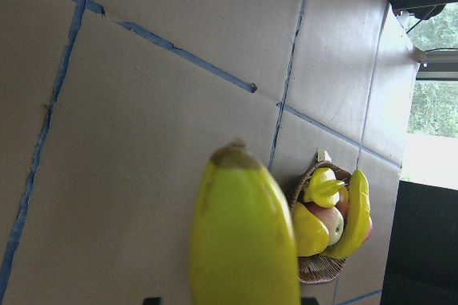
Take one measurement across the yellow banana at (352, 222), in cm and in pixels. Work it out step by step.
Real size ≈ 16.5 cm
Edges: (339, 258), (367, 182)
Size in pixels = √((367 − 339)² + (258 − 182)²) = 81 px
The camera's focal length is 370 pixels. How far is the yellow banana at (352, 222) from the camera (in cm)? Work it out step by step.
Distance from the camera = focal length × real size ÷ size in pixels = 370 × 16.5 ÷ 81 = 75.4 cm
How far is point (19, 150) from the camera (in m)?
0.328
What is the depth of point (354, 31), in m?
0.853
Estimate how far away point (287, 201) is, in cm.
67.2
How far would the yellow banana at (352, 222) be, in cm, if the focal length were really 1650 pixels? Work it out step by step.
Distance from the camera = focal length × real size ÷ size in pixels = 1650 × 16.5 ÷ 81 = 336.1 cm
